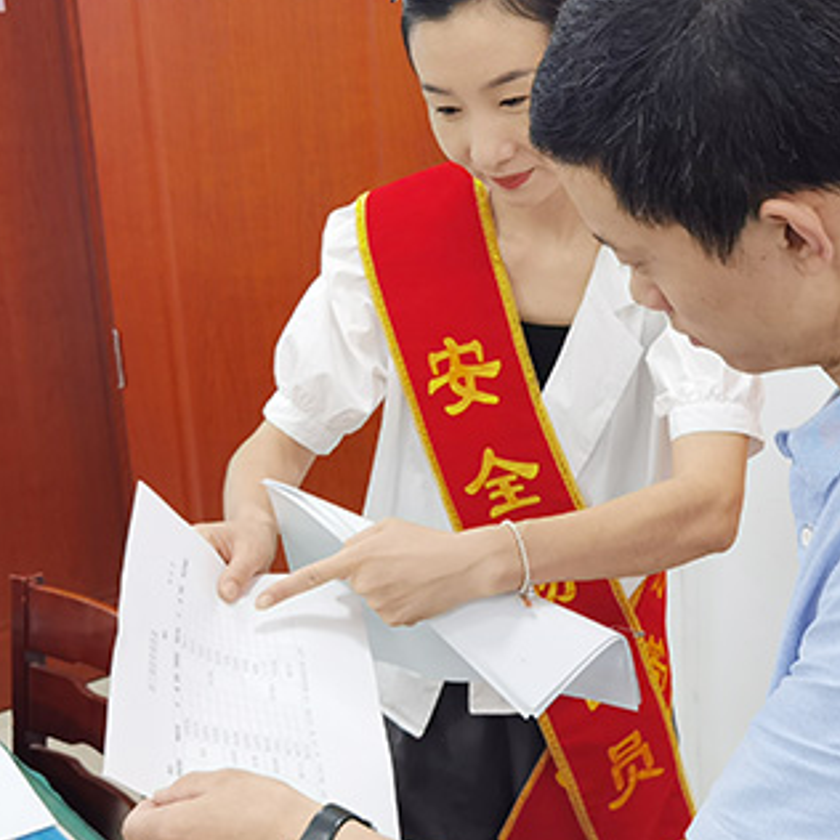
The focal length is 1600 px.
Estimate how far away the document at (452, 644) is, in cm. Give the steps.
Edges: (282, 546), (640, 705)
Real span ≈ 28.7 cm
Span in the image = sqrt((640 - 282)^2 + (705 - 546)^2) = 392 px
Distance = focal length * real span / span in the image = 1600 * 28.7 / 392 = 117.1 cm
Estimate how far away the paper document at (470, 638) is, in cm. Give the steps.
Edges: (281, 547), (640, 704)
Real span ≈ 28.7 cm
Span in the image = sqrt((640 - 281)^2 + (704 - 547)^2) = 392 px
Distance = focal length * real span / span in the image = 1600 * 28.7 / 392 = 117.1 cm
